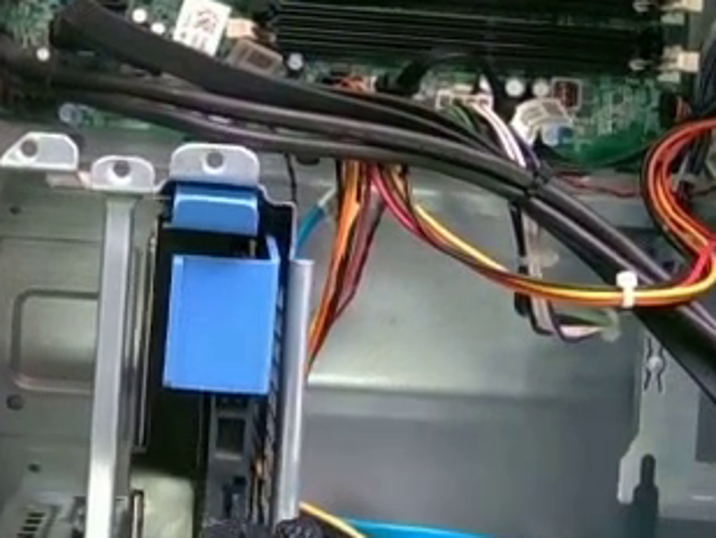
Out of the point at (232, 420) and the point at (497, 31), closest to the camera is the point at (232, 420).
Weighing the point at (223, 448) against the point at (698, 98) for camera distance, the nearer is the point at (223, 448).
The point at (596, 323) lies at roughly thirteen inches from the camera.
